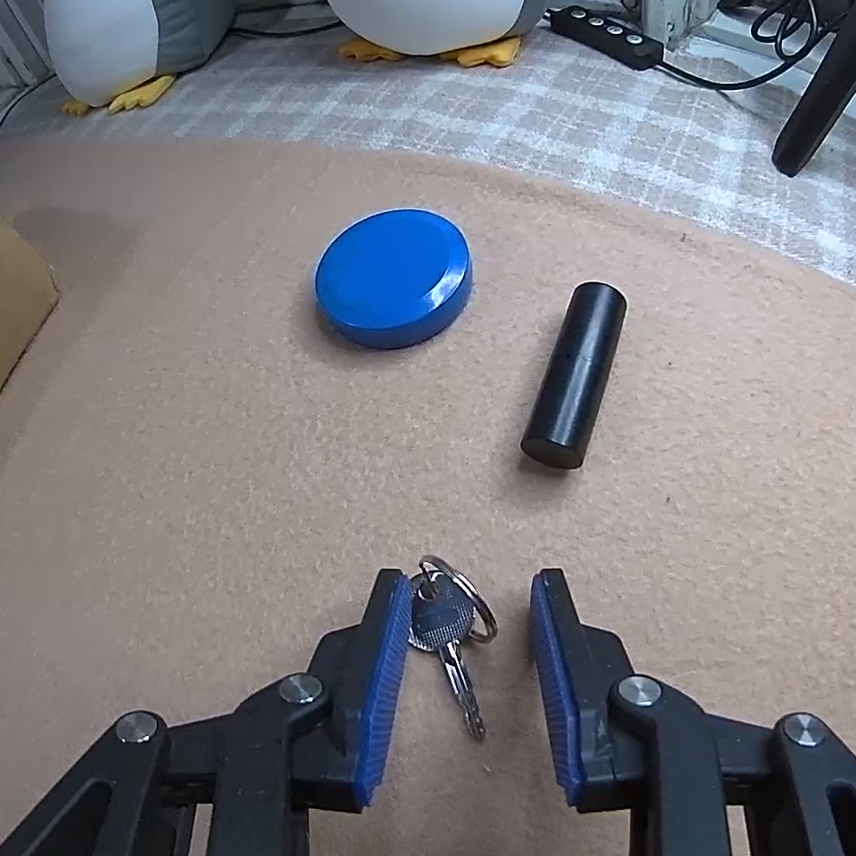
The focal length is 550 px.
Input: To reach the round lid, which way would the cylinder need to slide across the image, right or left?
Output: left
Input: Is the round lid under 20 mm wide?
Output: no
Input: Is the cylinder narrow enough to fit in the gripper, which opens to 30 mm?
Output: yes
